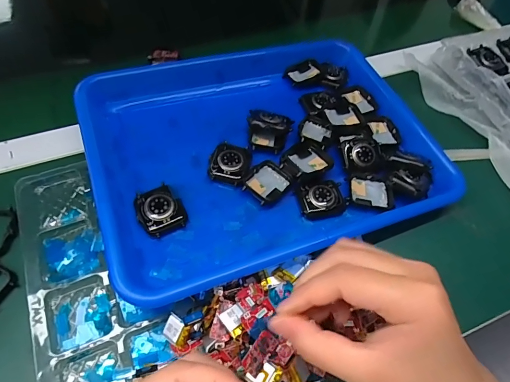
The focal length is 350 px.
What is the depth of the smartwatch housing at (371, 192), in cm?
33.7
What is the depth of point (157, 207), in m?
0.289
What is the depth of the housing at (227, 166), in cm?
32.9
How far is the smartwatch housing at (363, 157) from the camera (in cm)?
34.6
